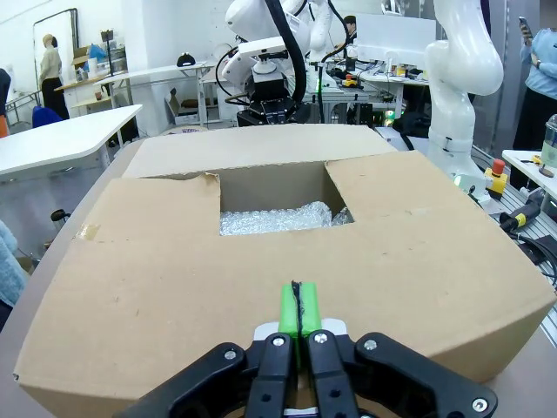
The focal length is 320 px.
range the clocks at pixel x=276, y=218 to pixel x=170, y=220: 3.9 inches
camera range to the clocks at pixel x=276, y=218: 11.7 inches
nearer the camera, pixel x=78, y=266 or pixel x=366, y=91: pixel x=78, y=266
depth of pixel x=170, y=220: 9.8 inches
depth at pixel x=390, y=111: 90.6 inches
closest to lens, pixel x=111, y=94 or pixel x=239, y=217: pixel x=239, y=217
pixel x=328, y=104 distance from viewpoint: 78.5 inches
pixel x=390, y=111 to pixel x=328, y=104 straight line: 25.2 inches
